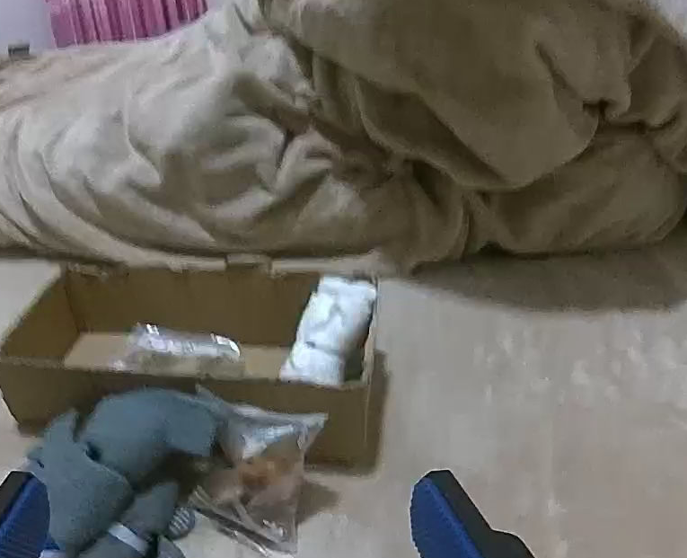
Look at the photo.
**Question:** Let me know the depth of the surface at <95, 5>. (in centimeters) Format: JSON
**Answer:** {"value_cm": 252.9}

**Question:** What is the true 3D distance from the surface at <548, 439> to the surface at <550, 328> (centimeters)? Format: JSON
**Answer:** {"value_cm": 12.9}

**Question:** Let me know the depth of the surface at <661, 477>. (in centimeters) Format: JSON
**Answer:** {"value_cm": 29.8}

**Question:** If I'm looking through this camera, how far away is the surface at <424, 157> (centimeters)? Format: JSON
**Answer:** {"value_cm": 48.6}

